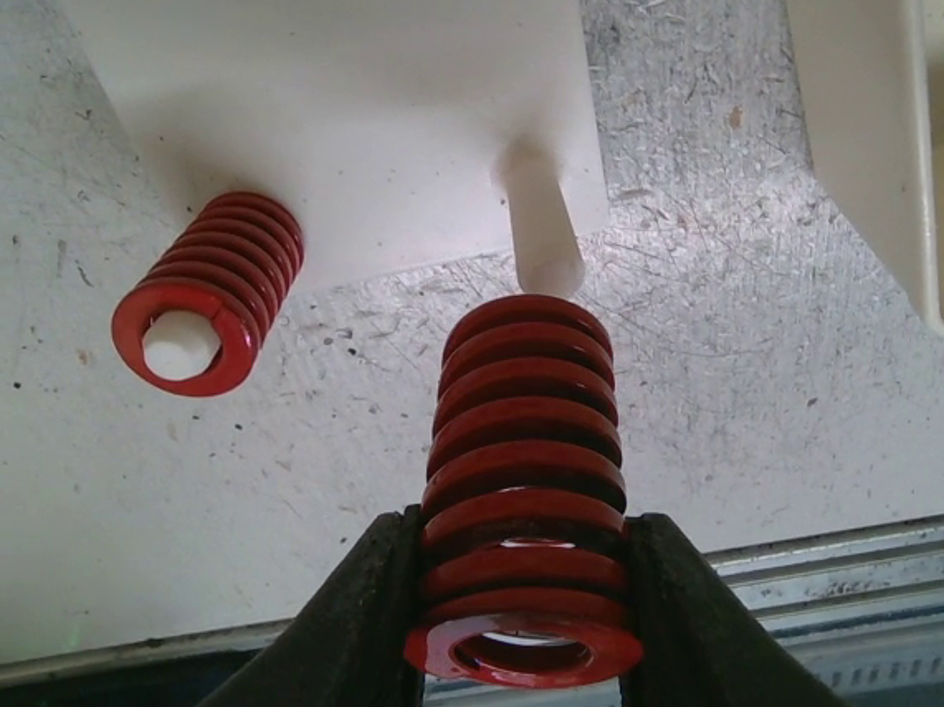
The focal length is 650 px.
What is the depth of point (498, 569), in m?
0.079
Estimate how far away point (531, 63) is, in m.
0.162
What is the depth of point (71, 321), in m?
0.208
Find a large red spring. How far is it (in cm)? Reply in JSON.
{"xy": [524, 588], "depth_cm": 7.8}
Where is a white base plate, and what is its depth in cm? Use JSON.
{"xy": [348, 68], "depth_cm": 16.0}
